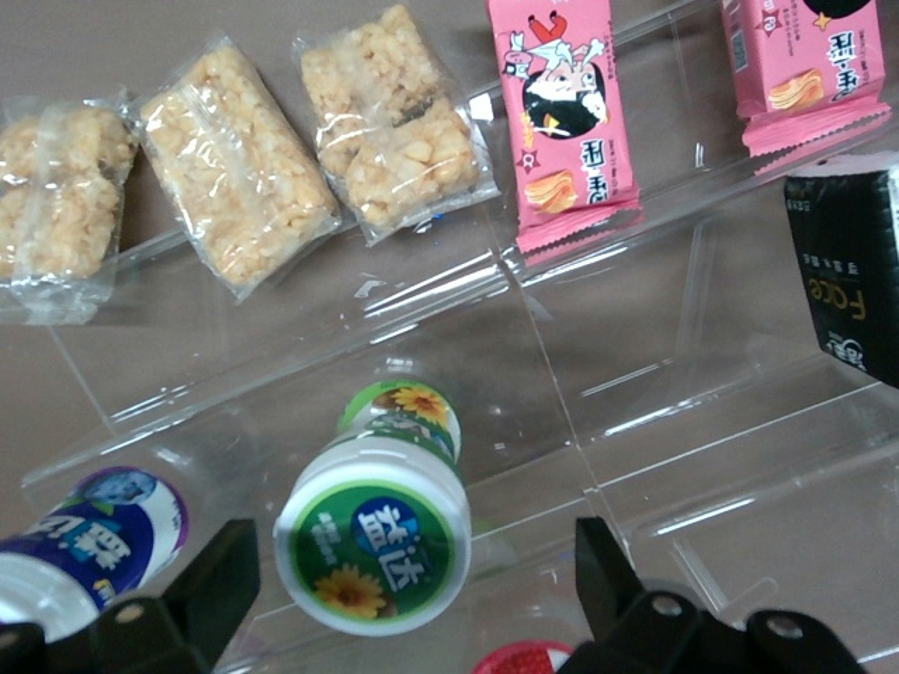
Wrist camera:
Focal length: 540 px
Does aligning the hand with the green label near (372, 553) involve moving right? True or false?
false
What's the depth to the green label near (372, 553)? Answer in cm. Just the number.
14.9
